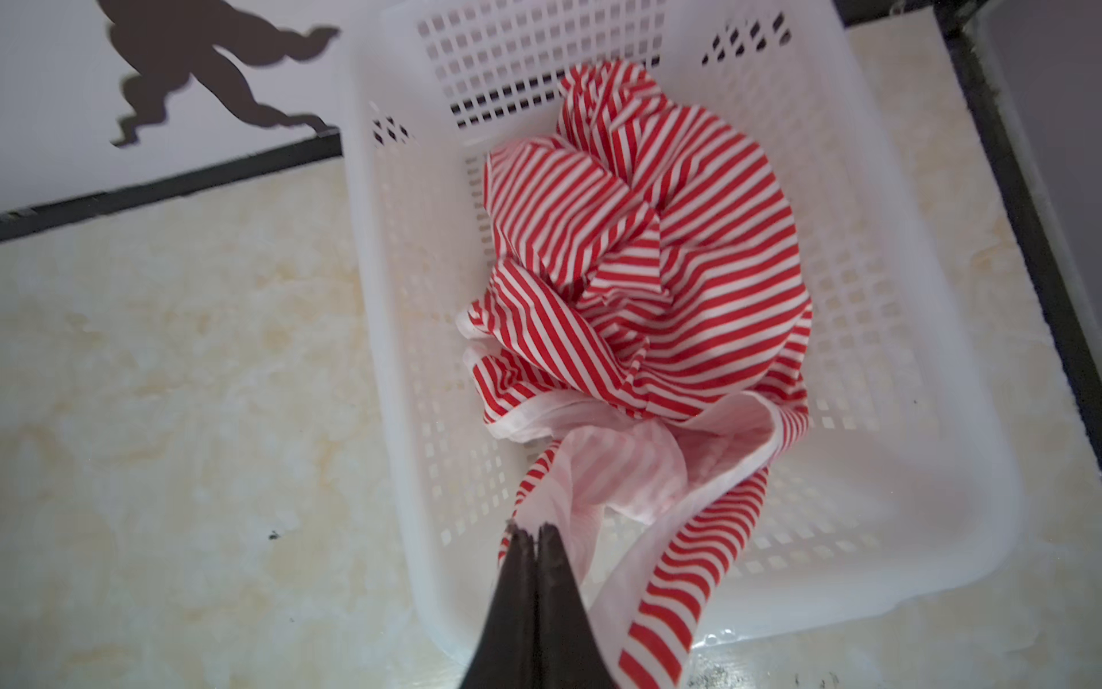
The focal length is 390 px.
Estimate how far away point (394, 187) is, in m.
0.233
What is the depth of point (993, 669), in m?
0.238
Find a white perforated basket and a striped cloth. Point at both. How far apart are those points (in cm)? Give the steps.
White perforated basket: pixel (889, 520), depth ~ 18.2 cm
Striped cloth: pixel (637, 326), depth ~ 23.7 cm
Gap in the image plane ~ 13.7 cm
Depth gap = 23.7 - 18.2 = 5.5 cm
Total distance = sqrt(gap in the image plane**2 + depth gap**2) = sqrt(13.7**2 + 5.5**2) = 14.8 cm
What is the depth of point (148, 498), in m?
0.324
